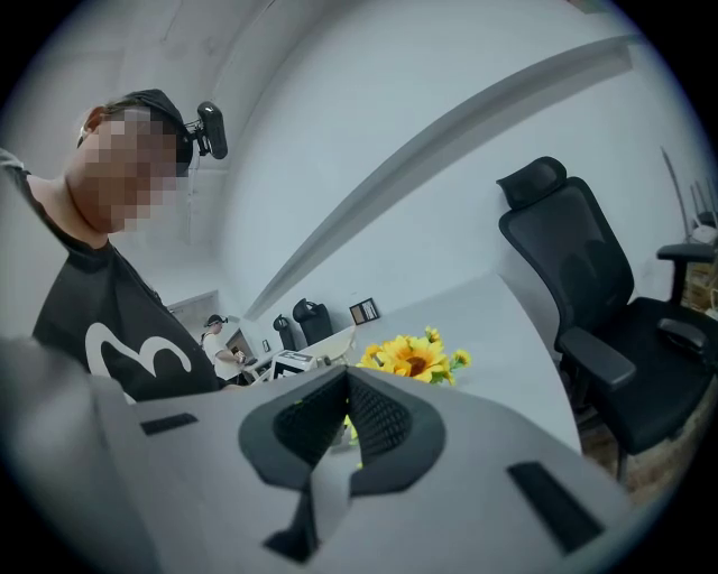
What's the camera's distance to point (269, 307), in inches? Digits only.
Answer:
80.9
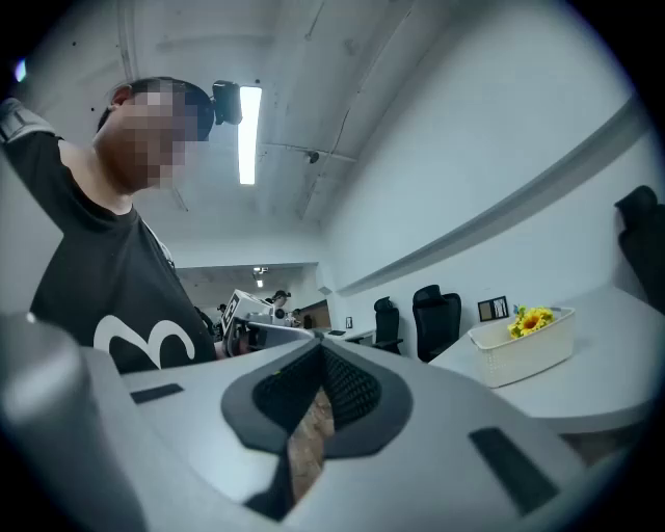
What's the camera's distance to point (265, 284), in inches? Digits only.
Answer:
216.0
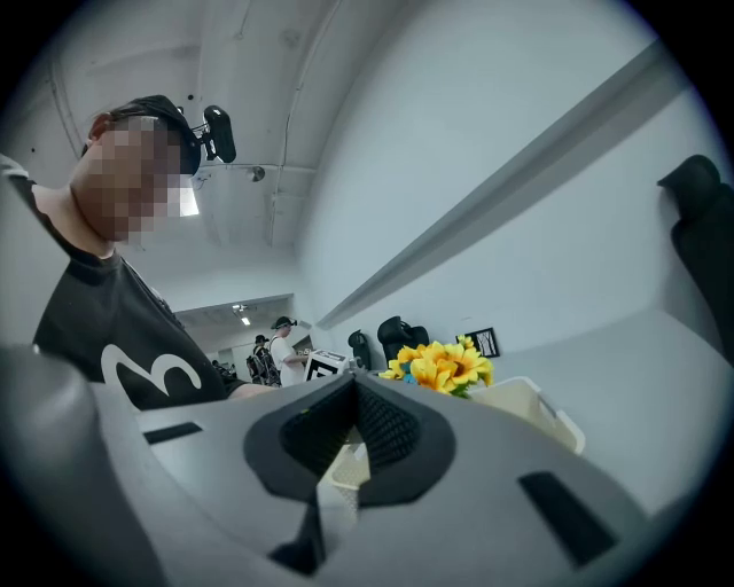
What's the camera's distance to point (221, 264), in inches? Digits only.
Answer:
89.2
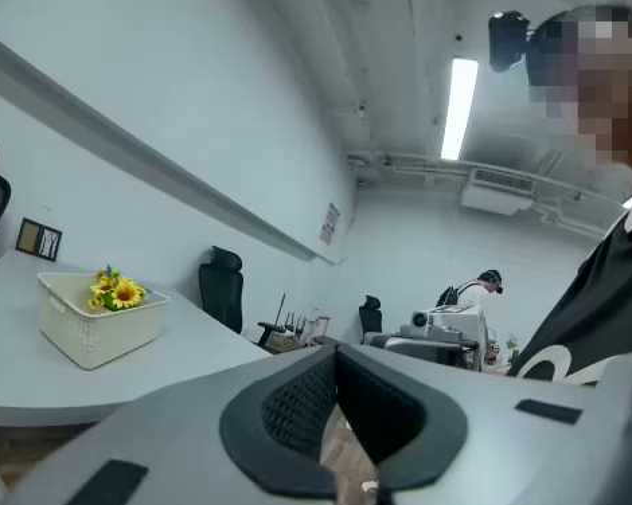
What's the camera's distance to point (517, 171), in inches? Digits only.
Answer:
64.5
